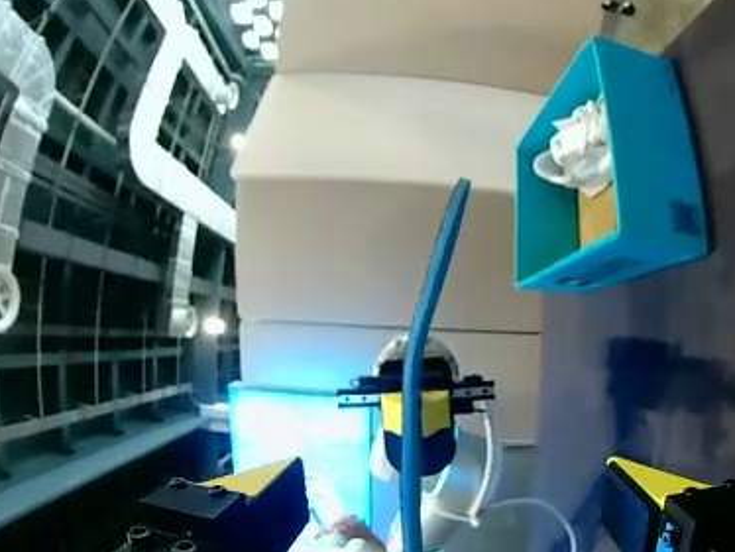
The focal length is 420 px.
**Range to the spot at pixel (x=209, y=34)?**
527.4 centimetres

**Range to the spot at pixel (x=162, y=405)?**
668.9 centimetres

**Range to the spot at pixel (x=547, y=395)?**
85.5 centimetres

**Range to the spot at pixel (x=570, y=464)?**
68.8 centimetres

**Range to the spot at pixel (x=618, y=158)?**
38.9 centimetres

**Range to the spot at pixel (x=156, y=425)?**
614.1 centimetres

